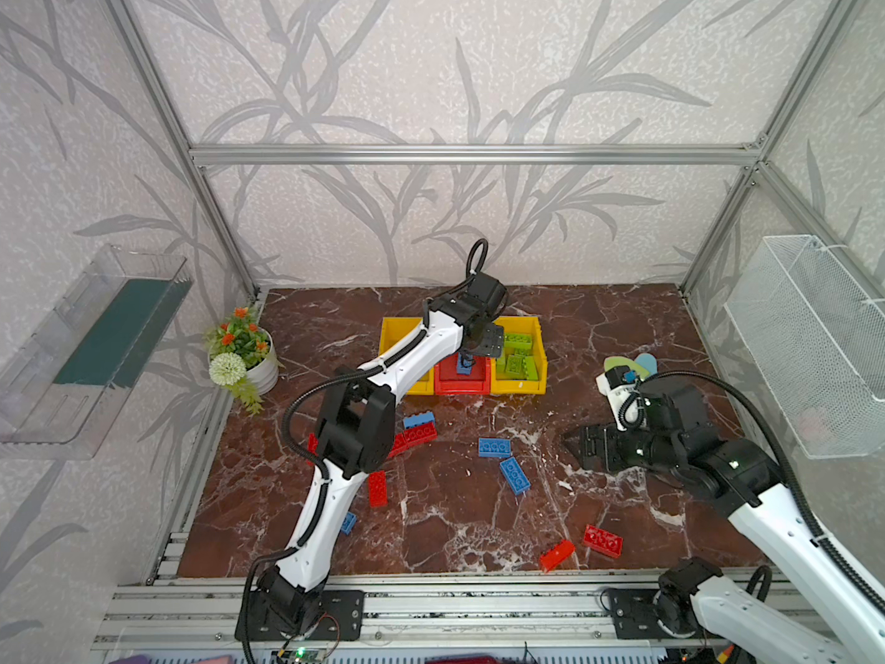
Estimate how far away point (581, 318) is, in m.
1.17
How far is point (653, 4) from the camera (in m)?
0.78
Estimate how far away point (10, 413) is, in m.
0.59
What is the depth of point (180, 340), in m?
0.97
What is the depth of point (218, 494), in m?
0.88
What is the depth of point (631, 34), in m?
0.81
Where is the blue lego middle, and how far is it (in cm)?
(497, 447), 92.5 cm
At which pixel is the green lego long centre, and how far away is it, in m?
(520, 366), 1.033 m
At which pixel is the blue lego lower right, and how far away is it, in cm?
(517, 478), 87.8 cm
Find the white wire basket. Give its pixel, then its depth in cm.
(835, 394), 77.9 cm
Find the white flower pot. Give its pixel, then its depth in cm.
(265, 373), 95.3 cm
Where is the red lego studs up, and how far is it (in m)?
(378, 499), 0.856 m
